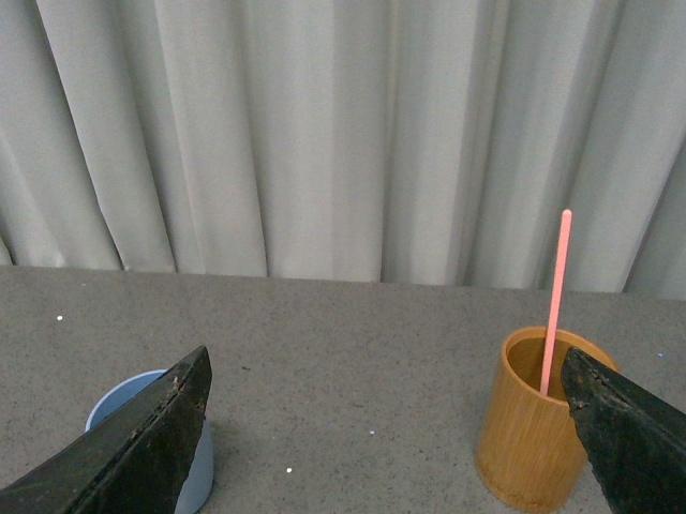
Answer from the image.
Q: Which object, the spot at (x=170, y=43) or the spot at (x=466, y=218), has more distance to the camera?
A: spot at (x=466, y=218)
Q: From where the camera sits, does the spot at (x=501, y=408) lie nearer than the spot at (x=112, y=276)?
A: yes
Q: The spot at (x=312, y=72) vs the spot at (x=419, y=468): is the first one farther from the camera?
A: yes
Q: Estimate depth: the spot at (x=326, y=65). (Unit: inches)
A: 19.0
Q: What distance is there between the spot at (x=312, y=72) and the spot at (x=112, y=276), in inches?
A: 16.8
